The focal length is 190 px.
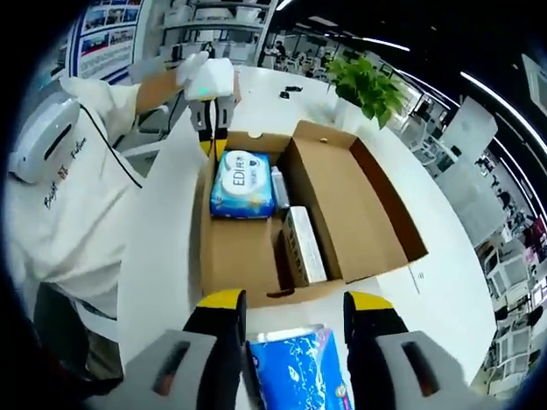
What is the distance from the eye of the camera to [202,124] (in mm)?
282

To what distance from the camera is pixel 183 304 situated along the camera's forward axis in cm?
20.7

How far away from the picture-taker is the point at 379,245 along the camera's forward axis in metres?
0.24

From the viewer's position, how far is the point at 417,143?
202.2 centimetres

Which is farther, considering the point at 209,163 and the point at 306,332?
the point at 209,163

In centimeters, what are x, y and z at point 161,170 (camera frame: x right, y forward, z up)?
(-24.9, 34.9, 7.8)

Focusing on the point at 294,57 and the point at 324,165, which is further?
the point at 294,57

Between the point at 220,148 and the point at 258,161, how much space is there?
0.249 feet

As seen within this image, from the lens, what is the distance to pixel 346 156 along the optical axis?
0.37 meters

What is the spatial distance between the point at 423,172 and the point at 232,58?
7.483 ft

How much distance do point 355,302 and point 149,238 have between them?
0.30m

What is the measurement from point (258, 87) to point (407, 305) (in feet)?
3.57

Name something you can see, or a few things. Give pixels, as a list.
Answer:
- blue soft pack (300, 368)

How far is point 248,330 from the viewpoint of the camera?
0.20 metres

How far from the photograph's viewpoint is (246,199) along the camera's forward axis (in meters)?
0.28

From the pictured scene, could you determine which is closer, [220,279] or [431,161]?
[220,279]

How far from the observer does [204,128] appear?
0.29m

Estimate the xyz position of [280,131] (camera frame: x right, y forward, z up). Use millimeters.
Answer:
(19, 551, 233)
